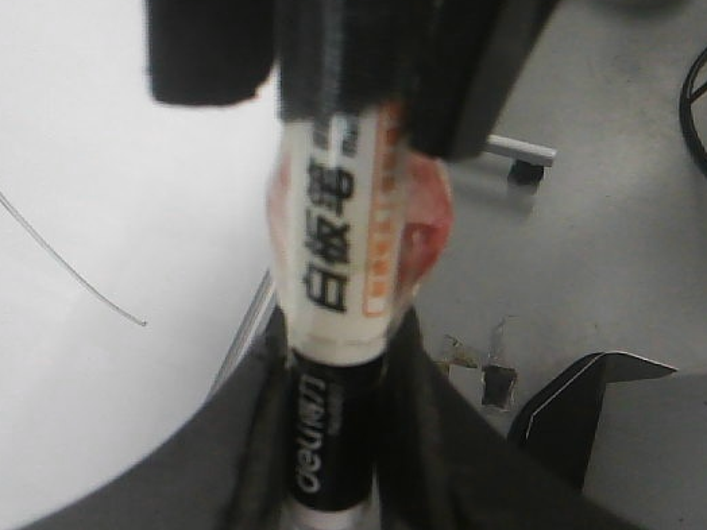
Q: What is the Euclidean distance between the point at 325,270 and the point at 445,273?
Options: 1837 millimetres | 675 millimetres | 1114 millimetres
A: 1114 millimetres
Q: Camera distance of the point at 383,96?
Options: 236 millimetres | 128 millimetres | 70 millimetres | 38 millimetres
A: 70 millimetres
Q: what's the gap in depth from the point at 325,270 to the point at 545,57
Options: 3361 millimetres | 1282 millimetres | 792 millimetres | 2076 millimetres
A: 1282 millimetres
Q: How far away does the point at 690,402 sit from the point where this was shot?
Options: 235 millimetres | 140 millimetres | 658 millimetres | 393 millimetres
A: 658 millimetres
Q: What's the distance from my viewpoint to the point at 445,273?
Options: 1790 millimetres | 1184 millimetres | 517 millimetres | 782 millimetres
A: 1184 millimetres
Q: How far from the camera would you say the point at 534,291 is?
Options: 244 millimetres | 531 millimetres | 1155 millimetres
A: 1155 millimetres
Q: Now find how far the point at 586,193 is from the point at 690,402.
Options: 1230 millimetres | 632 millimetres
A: 632 millimetres
